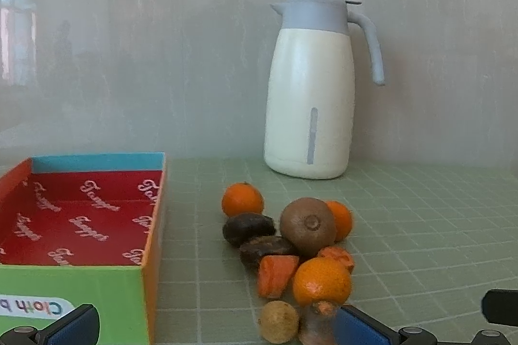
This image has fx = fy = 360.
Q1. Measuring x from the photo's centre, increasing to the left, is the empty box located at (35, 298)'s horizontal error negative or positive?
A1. Positive

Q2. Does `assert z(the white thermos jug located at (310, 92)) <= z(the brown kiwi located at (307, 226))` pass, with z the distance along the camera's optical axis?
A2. No

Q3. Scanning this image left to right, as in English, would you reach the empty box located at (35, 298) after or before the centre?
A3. Before

